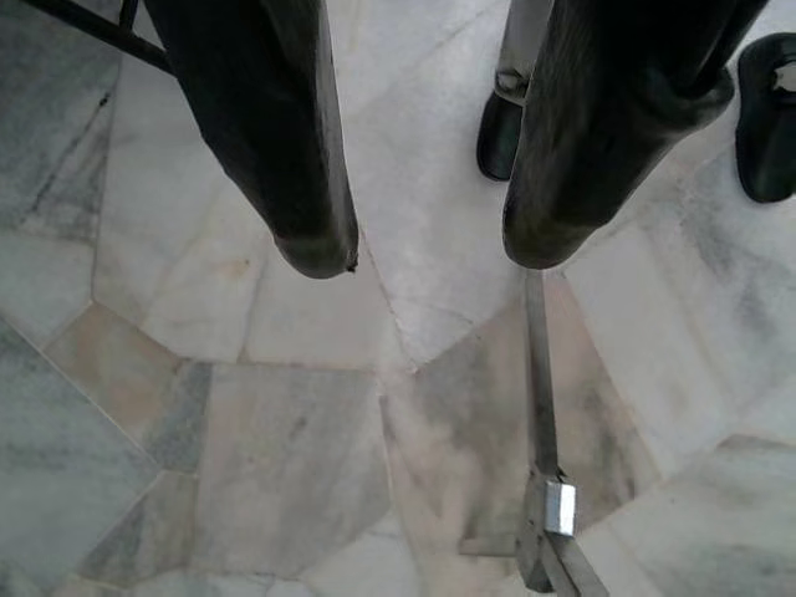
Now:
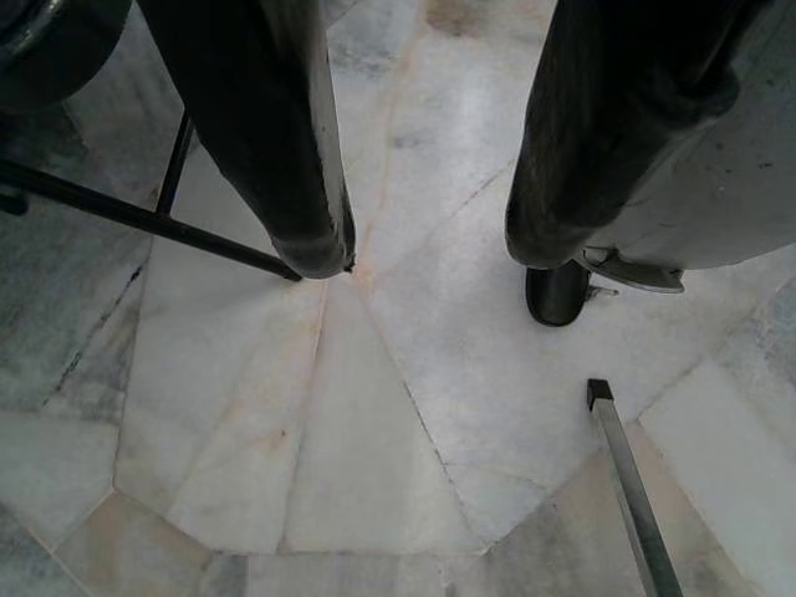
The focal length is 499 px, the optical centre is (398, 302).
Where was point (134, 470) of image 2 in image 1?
[111, 286]
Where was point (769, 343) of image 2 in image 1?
[686, 211]
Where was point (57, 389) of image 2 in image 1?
[34, 209]
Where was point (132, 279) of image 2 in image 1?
[101, 105]
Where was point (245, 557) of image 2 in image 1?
[210, 365]
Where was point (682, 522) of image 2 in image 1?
[583, 358]
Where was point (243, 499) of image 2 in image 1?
[209, 316]
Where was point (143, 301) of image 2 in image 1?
[113, 129]
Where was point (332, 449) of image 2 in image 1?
[289, 278]
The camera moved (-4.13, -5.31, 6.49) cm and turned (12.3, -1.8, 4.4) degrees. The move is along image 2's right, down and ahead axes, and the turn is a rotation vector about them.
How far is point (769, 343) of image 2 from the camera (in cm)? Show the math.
In image 1: (686, 211)
Lens distortion: small
Without the rotation = (686, 211) rotated by (-12.3, 1.8, -4.4) degrees = (697, 296)
Disparity in x = 697 − 769 = -72 px
Pixels from centre = 697 − 398 = 299 px
Depth = (focal length × move right − pixels from centre × move ahead) / disparity = (499 × (-4.13) − 299 × 6.49) / (-72) = (-2060.87 − 1940.51) / (-72) = -4001.38 / (-72) = 55.6 cm
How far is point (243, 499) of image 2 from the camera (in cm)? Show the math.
In image 1: (209, 316)
Lens distortion: small
Without the rotation = (209, 316) rotated by (-12.3, 1.8, -4.4) degrees = (227, 439)
Disparity in y = 439 − 499 = -60 px
Pixels from centre = 439 − 302 = 137 px
Depth = (focal length × move down − pixels from centre × move ahead) / disparity = (499 × (-5.31) − 137 × 6.49) / (-60) = (-2649.69 − 889.13) / (-60) = -3538.82 / (-60) = 59.0 cm
